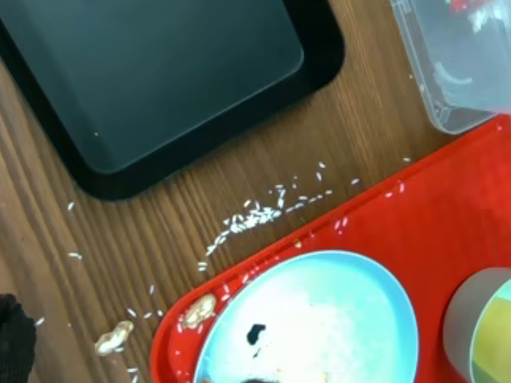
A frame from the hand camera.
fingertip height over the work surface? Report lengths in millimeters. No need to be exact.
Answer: 251 mm.
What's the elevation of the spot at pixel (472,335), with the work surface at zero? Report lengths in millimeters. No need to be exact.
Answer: 46 mm.
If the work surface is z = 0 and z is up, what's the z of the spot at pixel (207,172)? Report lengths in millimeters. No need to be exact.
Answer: 0 mm.
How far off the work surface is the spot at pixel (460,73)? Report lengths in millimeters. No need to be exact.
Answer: 31 mm.
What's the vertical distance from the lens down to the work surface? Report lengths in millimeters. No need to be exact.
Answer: 336 mm.
